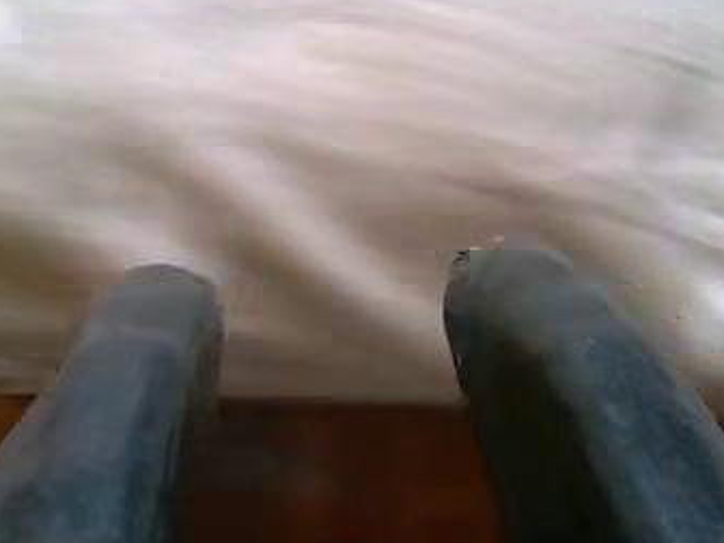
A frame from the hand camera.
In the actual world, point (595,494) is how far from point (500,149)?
197 millimetres
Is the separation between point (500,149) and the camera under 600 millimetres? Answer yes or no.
yes
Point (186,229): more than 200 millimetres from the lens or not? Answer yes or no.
yes
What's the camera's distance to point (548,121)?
251 millimetres
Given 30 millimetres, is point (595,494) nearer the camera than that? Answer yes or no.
no
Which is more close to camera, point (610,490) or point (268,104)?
point (610,490)
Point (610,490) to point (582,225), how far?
205 millimetres
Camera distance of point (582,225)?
260 millimetres
